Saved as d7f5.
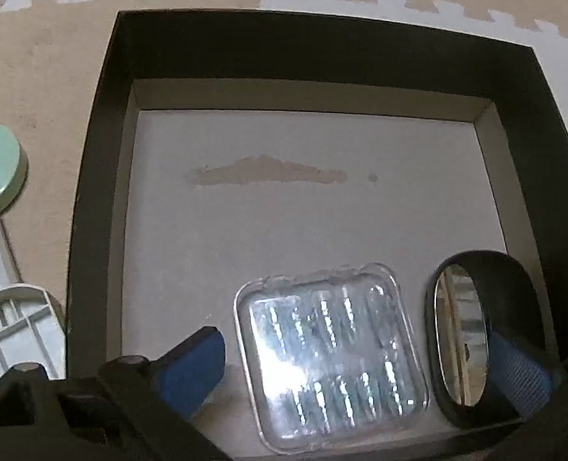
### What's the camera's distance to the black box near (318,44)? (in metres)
0.203m.

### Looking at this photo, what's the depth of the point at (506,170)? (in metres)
0.228m.

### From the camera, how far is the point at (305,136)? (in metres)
0.240m.

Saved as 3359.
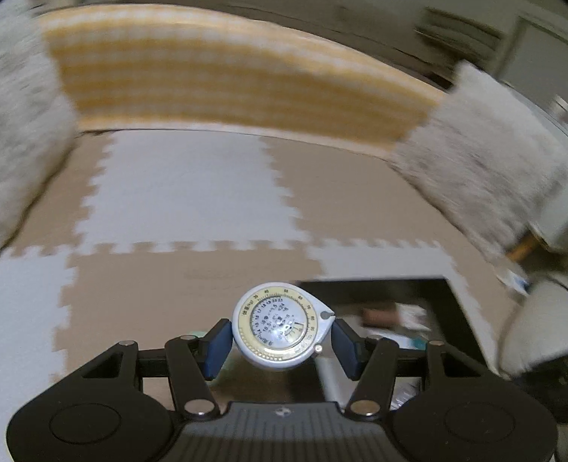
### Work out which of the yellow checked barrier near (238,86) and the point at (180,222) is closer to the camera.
The point at (180,222).

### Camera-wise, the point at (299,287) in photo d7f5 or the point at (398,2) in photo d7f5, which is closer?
The point at (299,287) in photo d7f5.

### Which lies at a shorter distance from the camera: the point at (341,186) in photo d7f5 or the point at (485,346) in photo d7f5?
The point at (485,346) in photo d7f5.

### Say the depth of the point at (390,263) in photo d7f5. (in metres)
0.218m.

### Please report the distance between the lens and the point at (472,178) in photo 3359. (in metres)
0.486m.

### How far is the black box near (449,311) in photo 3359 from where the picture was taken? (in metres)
0.274m.

